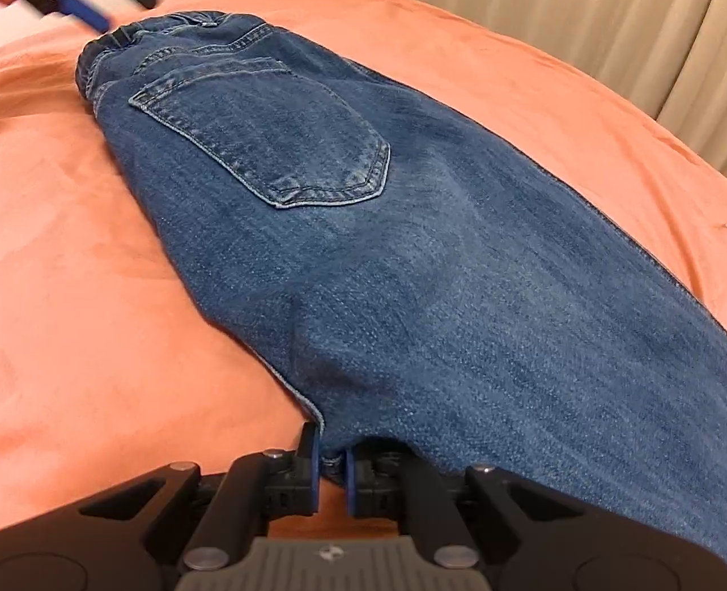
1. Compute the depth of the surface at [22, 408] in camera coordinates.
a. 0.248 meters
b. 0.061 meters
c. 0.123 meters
c
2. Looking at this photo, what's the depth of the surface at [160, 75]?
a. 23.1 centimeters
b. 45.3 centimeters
a
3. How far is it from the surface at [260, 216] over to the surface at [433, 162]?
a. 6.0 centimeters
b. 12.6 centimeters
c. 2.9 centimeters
b
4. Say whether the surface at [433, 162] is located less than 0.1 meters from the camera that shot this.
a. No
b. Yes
a
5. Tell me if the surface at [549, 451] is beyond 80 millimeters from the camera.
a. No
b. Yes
b
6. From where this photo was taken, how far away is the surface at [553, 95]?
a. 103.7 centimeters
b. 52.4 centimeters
b
